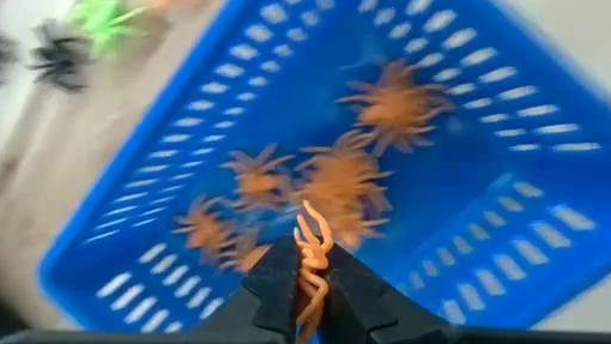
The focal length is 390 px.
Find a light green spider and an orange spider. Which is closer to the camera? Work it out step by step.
Light green spider: at (101, 16), depth ≈ 16.4 cm
Orange spider: at (404, 102), depth ≈ 14.0 cm
Depths: 14.0 < 16.4
Closer to the camera: orange spider
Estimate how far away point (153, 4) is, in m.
0.159
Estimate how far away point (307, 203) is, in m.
0.155
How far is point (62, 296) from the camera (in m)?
0.131
